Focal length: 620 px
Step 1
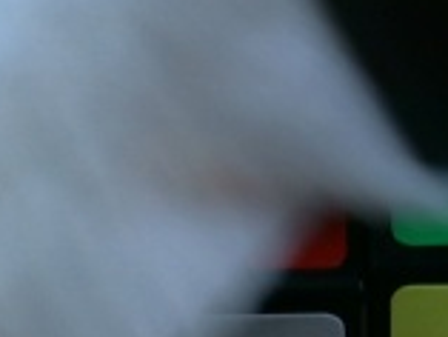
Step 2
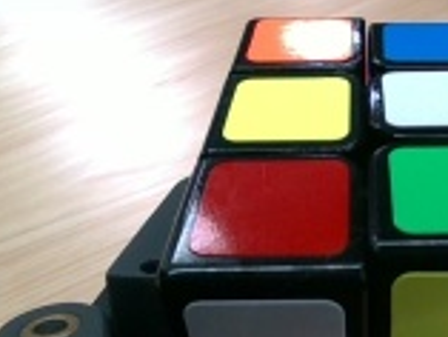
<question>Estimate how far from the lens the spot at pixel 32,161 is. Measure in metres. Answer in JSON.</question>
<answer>{"answer_m": 0.268}</answer>
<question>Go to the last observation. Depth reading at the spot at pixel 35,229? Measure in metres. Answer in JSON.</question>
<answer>{"answer_m": 0.237}</answer>
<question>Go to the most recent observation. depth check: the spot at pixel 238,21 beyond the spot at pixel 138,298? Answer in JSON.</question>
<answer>{"answer": true}</answer>
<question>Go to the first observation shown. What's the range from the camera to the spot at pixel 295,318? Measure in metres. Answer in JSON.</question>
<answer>{"answer_m": 0.060}</answer>
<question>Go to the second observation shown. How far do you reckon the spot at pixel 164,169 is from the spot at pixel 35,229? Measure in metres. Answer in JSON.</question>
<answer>{"answer_m": 0.050}</answer>
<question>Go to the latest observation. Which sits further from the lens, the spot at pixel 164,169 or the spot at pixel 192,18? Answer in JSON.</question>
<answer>{"answer": "spot at pixel 192,18"}</answer>
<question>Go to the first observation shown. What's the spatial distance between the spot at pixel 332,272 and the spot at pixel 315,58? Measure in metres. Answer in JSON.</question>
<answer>{"answer_m": 0.021}</answer>
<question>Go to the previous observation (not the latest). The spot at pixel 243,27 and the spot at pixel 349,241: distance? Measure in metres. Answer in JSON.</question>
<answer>{"answer_m": 0.023}</answer>
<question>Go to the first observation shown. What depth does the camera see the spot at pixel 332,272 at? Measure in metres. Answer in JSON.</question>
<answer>{"answer_m": 0.058}</answer>
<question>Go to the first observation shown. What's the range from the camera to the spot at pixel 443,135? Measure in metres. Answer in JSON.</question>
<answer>{"answer_m": 0.058}</answer>
